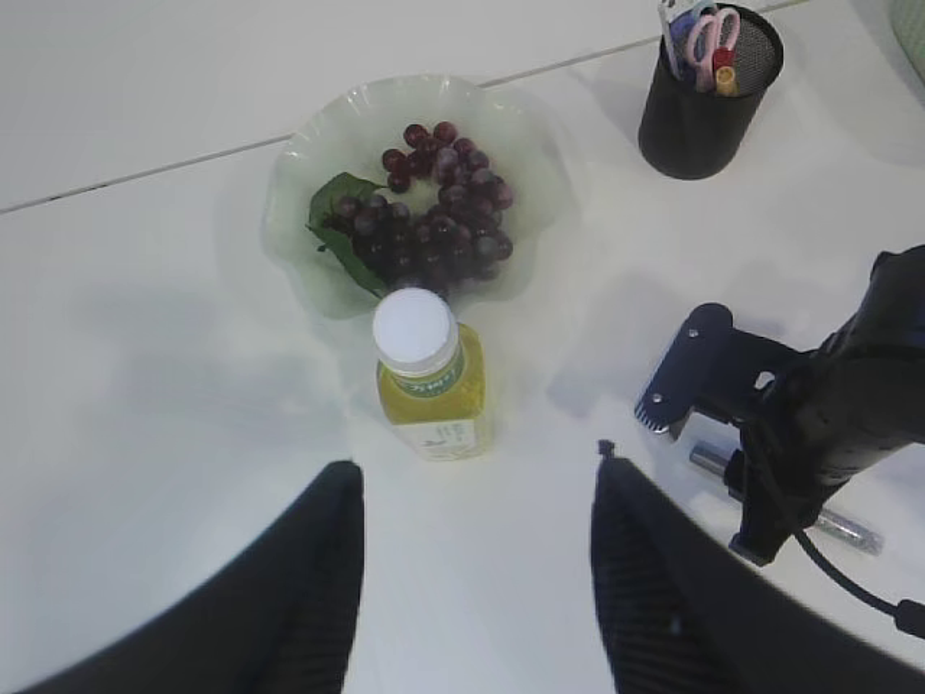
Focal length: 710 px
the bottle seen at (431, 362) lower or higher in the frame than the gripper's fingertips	higher
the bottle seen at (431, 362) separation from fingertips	21.2 cm
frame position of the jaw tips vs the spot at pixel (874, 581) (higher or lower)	higher
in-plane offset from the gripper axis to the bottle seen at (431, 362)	1.9 cm left, then 6.3 cm down
